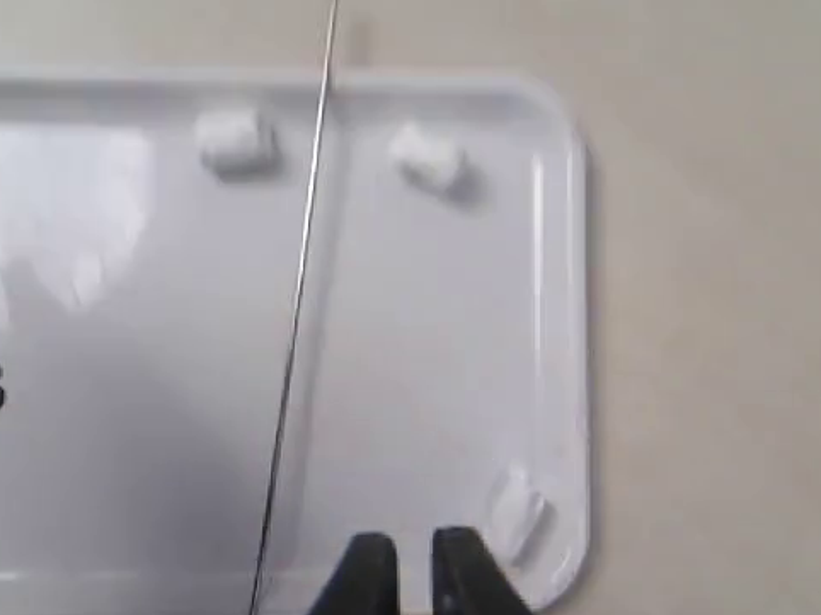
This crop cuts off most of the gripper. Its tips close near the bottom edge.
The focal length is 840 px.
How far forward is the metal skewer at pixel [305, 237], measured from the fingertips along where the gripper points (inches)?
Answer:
8.8 in
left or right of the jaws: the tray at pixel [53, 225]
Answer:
Left
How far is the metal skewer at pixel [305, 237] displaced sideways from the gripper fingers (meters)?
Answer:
Left: 0.039 m
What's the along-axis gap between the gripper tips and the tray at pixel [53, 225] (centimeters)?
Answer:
22.1 cm
